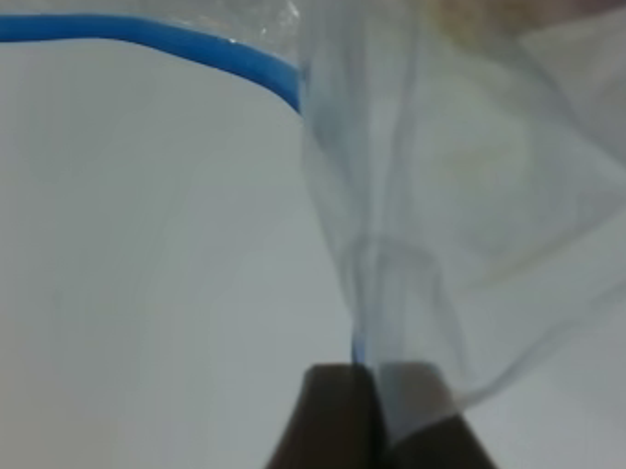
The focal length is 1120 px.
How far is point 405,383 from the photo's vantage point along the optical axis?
0.371ft

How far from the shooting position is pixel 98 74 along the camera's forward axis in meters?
0.30

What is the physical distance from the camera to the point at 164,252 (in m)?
0.28

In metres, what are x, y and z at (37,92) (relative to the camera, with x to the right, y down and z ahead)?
(-0.079, -0.041, 0.323)

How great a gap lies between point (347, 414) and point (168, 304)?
0.585 feet

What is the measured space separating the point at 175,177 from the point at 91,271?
3.9 cm

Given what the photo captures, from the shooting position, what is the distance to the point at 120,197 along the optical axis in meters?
0.29

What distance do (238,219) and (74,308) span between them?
6.3 centimetres

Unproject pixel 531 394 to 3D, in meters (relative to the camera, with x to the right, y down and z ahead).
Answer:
(0.040, 0.029, 0.208)

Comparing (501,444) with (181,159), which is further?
(181,159)

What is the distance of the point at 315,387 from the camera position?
4.34 inches

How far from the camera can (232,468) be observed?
0.26 meters

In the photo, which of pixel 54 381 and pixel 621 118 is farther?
pixel 54 381

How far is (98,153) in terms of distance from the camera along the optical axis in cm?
30.2

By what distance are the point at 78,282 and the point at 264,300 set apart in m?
0.07

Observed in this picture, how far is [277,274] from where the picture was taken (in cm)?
25.4

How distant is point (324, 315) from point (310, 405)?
0.14 meters

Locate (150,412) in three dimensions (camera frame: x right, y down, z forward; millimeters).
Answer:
(-40, 43, 278)

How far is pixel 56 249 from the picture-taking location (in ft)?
1.02

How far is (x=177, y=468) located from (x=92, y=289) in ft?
0.18
